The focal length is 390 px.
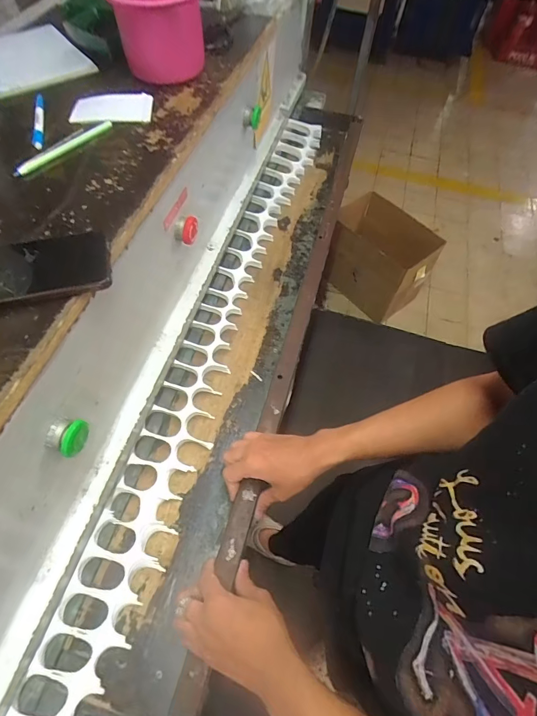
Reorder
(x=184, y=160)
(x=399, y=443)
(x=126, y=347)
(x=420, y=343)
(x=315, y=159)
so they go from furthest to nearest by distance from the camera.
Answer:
(x=420, y=343), (x=315, y=159), (x=126, y=347), (x=184, y=160), (x=399, y=443)

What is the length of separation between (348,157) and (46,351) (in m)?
0.874

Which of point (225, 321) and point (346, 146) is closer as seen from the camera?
point (225, 321)

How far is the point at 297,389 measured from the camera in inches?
72.69

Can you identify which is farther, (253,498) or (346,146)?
(346,146)

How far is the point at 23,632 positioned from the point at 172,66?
756mm

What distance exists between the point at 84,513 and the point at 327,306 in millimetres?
1731

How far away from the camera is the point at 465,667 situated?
277 mm

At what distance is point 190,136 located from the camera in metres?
0.530

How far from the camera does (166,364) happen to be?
1.961 ft

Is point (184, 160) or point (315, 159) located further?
point (315, 159)

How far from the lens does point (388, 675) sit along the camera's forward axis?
330 millimetres

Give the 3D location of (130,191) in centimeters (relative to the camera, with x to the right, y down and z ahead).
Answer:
(-16.2, -19.6, 46.4)

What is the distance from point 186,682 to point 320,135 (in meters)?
1.105

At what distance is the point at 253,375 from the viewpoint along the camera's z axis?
65.4 centimetres

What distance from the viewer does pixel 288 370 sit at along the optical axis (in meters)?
0.635

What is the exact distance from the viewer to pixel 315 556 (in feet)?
3.749

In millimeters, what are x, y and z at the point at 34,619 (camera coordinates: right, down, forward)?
(-250, 279, 422)

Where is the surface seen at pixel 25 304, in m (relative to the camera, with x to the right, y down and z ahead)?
(-0.225, -0.049, 0.366)

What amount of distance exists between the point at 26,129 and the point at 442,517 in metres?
0.681

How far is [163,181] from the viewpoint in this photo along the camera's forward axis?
0.486 m

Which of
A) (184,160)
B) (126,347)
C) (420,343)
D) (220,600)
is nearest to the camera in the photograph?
(220,600)

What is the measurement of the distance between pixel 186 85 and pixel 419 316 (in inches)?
62.38
